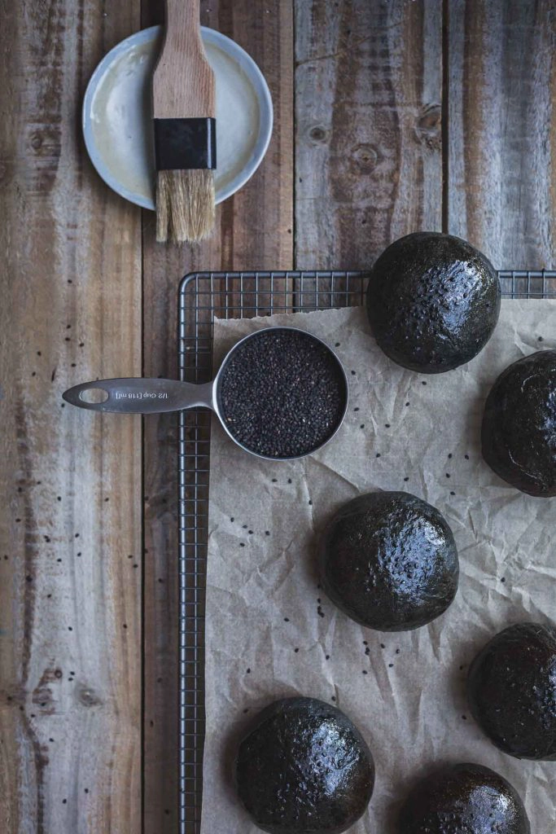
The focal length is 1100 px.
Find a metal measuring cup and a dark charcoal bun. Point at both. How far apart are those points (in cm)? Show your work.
Metal measuring cup: pixel (190, 392), depth ≈ 64.6 cm
Dark charcoal bun: pixel (431, 302), depth ≈ 62.6 cm
Offset across the image ≈ 14.8 cm
Depth offset = 64.6 - 62.6 = 2.0 cm
Distance = √(offset across the image² + depth offset²) = √(14.8² + 2.0²) = 14.9 cm
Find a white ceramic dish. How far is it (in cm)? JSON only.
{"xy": [134, 123], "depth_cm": 67.4}
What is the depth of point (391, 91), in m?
0.686
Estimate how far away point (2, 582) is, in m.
0.693
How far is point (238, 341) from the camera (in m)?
0.656
